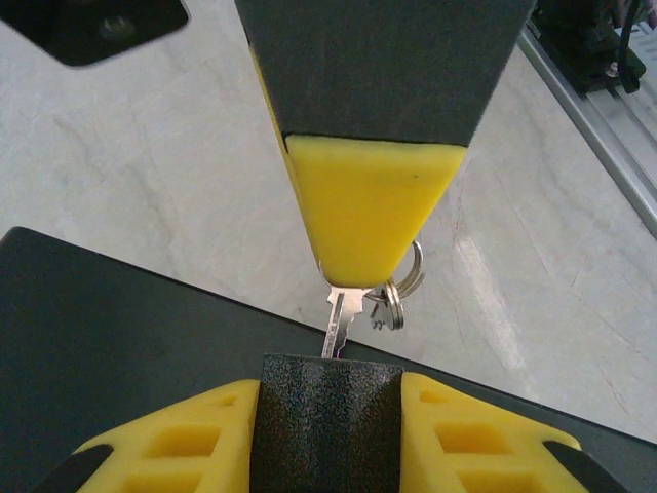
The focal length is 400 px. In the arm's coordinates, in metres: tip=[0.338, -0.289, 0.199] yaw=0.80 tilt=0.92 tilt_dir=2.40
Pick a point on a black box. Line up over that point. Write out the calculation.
Black box: pixel (114, 329)
Going straight down, the gripper lands at: (326, 400)
Error right in the image ≈ -0.058 m
Error up in the image ≈ 0.019 m
Image right, in the arm's axes = (cos(yaw), sin(yaw)) = (cos(0.80), sin(0.80)) = (0.697, 0.717)
Image up, in the arm's axes = (-sin(yaw), cos(yaw)) = (-0.717, 0.697)
Move = error right * image right + error up * image up = -0.058 * (0.697, 0.717) + 0.019 * (-0.717, 0.697) = (-0.054, -0.028) m
Target = tip + move = (0.338, -0.289) + (-0.054, -0.028) = (0.284, -0.317) m
Length of the move = sqrt((-0.054)^2 + (-0.028)^2) = 0.061 m
Lined up already (within 0.02 m)? 0.061 >= 0.02, so no
